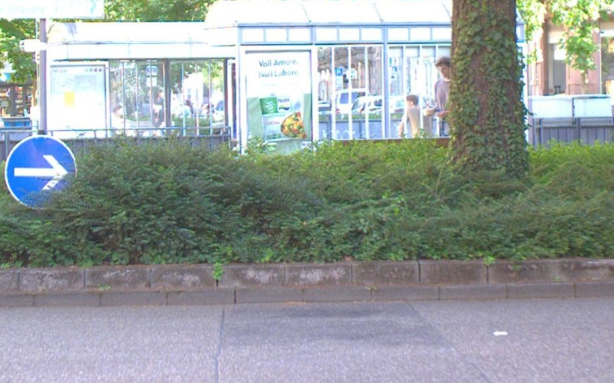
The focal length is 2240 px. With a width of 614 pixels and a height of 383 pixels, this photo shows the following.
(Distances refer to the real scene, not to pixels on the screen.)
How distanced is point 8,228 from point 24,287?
61 cm

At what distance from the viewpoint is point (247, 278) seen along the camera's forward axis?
17.0m

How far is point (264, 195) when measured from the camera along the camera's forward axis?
688 inches

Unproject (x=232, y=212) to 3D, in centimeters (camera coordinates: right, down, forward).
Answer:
(-58, 16, 1747)

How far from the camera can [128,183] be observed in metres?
17.5

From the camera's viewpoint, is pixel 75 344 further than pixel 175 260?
No

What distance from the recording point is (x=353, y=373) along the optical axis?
11.9m

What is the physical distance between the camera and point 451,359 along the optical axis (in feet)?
41.1

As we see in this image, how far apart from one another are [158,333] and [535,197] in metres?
4.92

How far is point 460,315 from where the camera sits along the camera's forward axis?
15.4 meters

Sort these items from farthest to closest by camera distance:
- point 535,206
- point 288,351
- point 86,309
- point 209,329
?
point 535,206, point 86,309, point 209,329, point 288,351

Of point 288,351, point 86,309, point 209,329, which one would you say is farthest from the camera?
point 86,309

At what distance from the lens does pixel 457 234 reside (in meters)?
17.4

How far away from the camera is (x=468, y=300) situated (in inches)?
663

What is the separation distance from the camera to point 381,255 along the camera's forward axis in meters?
17.1

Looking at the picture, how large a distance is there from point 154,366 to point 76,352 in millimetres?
877

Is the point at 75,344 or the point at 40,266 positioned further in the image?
the point at 40,266

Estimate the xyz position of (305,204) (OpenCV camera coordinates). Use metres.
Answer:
(-0.01, 0.10, 17.57)

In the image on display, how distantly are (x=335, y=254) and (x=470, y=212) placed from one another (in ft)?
3.85

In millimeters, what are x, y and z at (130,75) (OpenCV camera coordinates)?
(-3537, -2318, 44836)

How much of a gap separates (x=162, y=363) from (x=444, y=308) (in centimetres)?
391

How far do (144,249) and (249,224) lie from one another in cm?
84

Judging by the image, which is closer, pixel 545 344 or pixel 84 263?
pixel 545 344
